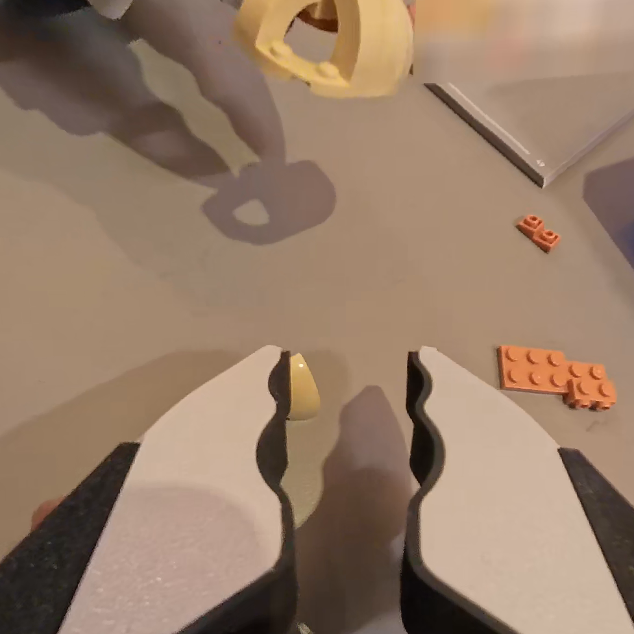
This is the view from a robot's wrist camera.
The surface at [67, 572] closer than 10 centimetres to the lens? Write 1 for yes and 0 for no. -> 1
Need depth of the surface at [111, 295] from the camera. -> 17.3 centimetres
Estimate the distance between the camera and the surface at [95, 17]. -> 23.2 centimetres
